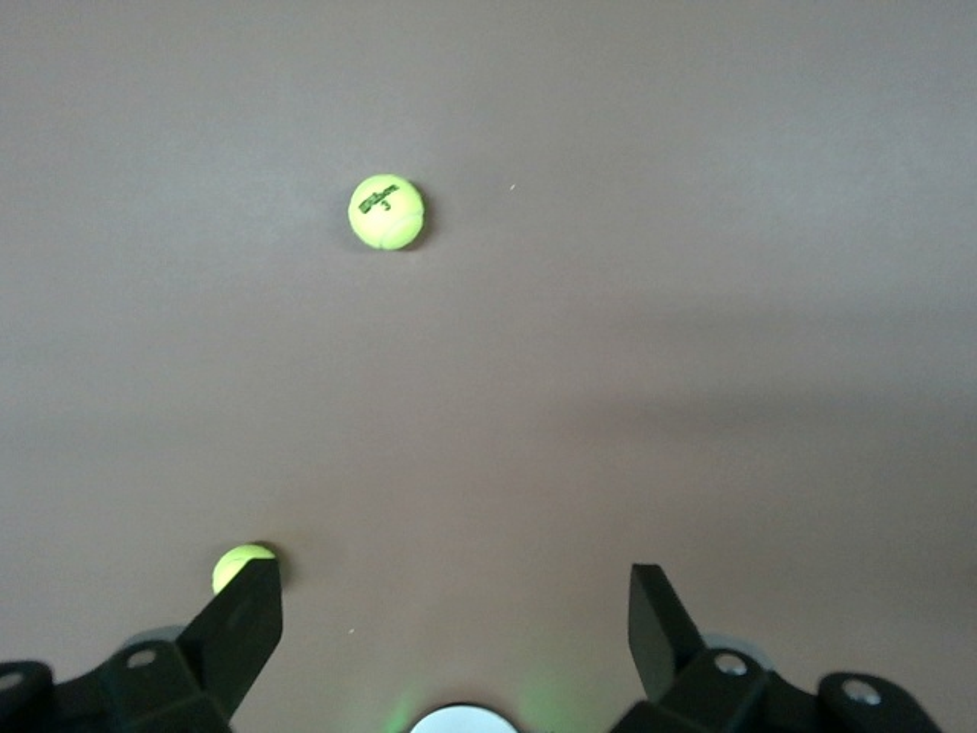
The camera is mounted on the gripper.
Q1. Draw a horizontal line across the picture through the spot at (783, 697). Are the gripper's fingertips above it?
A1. Yes

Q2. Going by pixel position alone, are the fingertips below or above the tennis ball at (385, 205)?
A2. Below

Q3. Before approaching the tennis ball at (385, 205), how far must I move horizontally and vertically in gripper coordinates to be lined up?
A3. 3.4 inches left / 7.1 inches up

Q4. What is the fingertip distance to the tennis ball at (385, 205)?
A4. Roughly 17.0 inches

